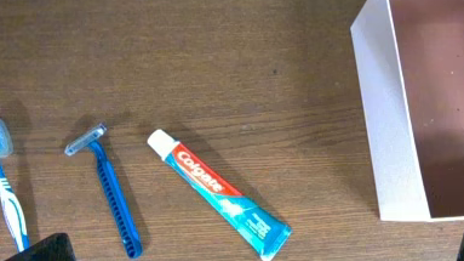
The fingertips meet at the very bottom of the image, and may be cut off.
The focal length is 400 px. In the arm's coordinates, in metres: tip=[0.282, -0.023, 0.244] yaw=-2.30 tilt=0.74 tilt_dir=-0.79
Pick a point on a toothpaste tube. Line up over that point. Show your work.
Toothpaste tube: at (264, 232)
Going straight down, the gripper lands at: (250, 236)
Offset right in the image ≈ 0.012 m
Offset up in the image ≈ 0.003 m
Image right, in the arm's axes = (cos(yaw), sin(yaw)) = (cos(-2.30), sin(-2.30)) = (-0.666, -0.746)
Image up, in the arm's axes = (-sin(yaw), cos(yaw)) = (0.746, -0.666)
Move = offset right × image right + offset up × image up = 0.012 × (-0.666, -0.746) + 0.003 × (0.746, -0.666) = (-0.006, -0.011) m
New position = tip + move = (0.282, -0.023) + (-0.006, -0.011) = (0.276, -0.034) m
Length of the move = √((-0.006)² + (-0.011)²) = 0.013 m
Lined up already (within 0.02 m)? 0.013 < 0.02, so yes
